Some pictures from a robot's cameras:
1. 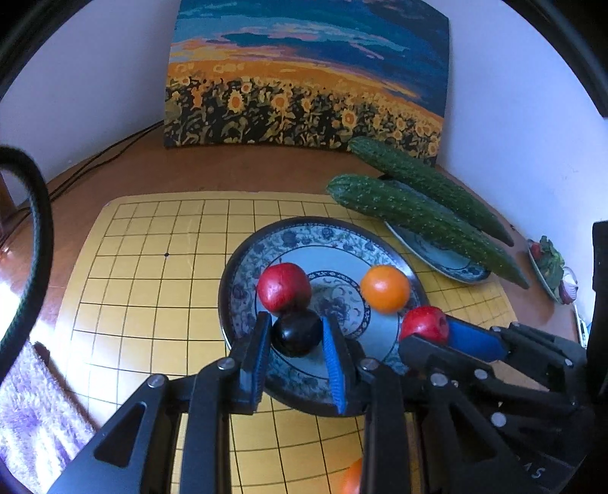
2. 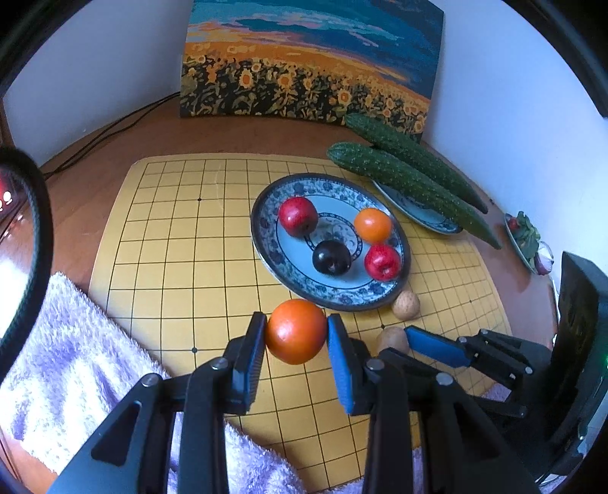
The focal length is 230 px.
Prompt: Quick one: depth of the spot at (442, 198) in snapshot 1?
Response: Approximately 0.234 meters.

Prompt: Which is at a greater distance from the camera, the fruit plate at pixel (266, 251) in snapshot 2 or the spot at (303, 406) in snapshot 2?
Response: The fruit plate at pixel (266, 251) in snapshot 2.

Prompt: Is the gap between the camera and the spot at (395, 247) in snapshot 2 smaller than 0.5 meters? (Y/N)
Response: Y.

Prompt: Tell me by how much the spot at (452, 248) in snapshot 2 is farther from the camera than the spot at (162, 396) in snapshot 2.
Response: Approximately 0.194 meters.

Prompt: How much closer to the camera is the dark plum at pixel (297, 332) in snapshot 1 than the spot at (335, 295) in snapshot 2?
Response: 0.062 meters.

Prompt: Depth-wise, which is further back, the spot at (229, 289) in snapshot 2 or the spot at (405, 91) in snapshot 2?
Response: The spot at (405, 91) in snapshot 2.

